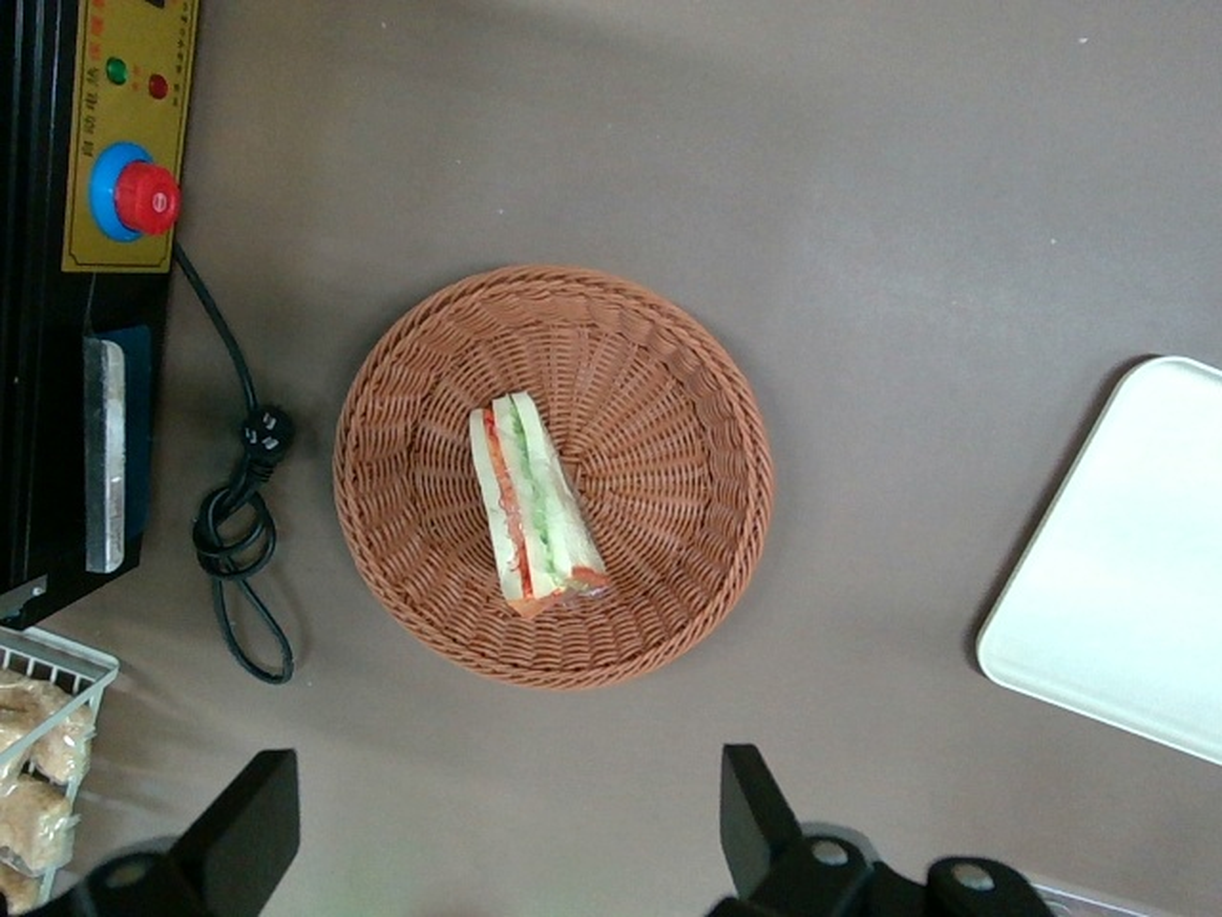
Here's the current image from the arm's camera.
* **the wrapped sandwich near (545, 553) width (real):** 53 mm.
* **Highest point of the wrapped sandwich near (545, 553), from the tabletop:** 132 mm.
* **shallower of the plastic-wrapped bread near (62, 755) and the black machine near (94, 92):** The black machine.
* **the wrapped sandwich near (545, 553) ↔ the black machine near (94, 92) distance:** 359 mm.
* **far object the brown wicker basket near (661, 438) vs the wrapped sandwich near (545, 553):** The brown wicker basket.
